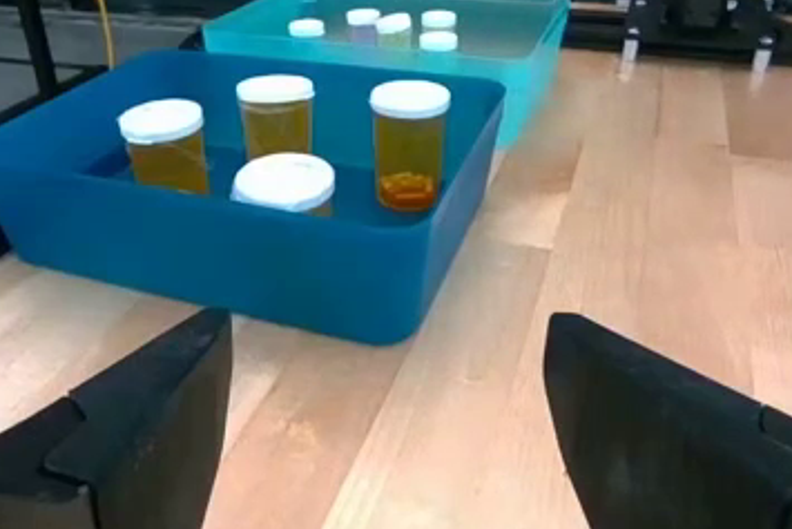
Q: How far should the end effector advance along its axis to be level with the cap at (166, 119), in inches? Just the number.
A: 11.5
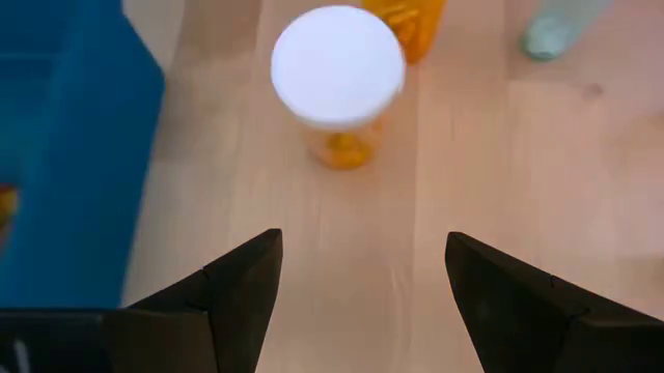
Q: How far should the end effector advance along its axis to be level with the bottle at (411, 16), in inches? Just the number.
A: 3.0
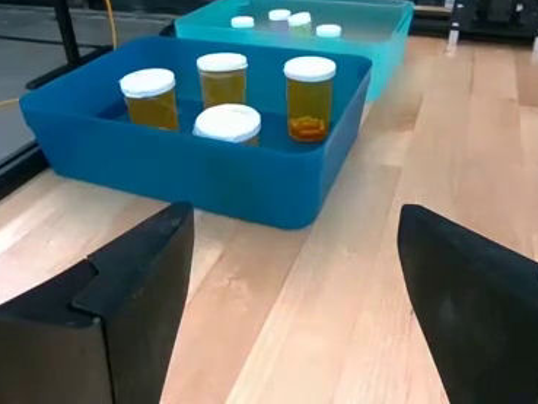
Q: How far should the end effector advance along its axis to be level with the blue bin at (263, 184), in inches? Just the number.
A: 7.3
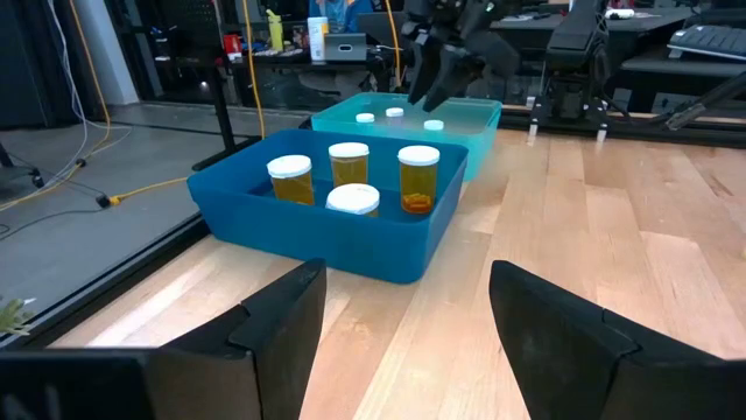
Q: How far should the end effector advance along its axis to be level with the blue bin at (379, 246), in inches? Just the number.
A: 7.3
